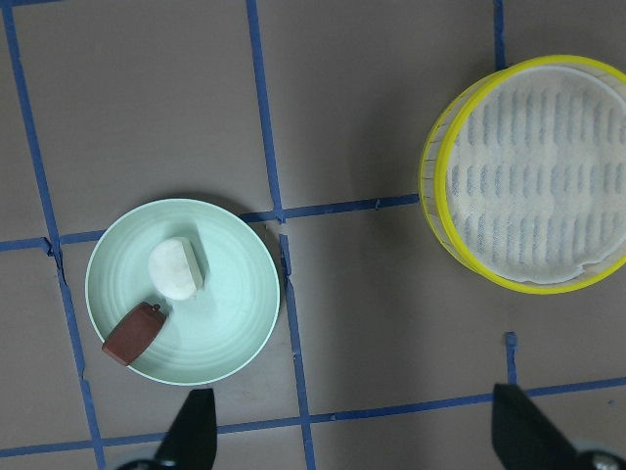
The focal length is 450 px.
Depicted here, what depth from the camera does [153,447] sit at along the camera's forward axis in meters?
0.53

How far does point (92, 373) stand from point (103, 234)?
16.0 cm

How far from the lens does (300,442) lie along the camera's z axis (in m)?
0.53

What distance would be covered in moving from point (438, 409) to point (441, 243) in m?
0.20

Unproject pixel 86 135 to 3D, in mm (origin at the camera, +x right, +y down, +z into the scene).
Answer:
(-236, -104, 467)

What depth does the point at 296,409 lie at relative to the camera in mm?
521

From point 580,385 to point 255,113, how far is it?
47.7cm

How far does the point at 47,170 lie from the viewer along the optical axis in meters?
0.47

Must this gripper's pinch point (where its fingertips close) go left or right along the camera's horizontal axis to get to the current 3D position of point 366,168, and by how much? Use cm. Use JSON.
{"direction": "right", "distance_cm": 4.1}

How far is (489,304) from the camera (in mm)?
504

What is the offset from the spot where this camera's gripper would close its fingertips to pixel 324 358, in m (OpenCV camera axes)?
(-0.003, 0.080, 0.352)

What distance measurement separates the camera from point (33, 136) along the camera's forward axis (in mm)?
466

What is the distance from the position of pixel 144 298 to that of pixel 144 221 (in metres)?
0.09

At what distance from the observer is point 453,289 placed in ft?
1.64

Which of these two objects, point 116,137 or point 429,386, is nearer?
point 116,137

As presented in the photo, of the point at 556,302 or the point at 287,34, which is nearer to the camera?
the point at 287,34

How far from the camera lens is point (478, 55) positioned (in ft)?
1.51

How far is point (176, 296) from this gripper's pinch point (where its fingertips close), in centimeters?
32.8

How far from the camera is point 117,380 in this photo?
511 mm

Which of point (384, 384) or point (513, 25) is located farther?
point (384, 384)

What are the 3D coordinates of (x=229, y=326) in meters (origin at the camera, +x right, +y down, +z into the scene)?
(-0.095, 0.099, 0.499)

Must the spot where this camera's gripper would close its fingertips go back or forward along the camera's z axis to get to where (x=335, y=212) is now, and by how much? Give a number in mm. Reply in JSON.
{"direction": "forward", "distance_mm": 325}

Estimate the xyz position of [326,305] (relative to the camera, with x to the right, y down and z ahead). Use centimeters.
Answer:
(1.2, 7.5, 50.2)

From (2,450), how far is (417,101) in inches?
23.97

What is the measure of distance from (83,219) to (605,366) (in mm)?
605
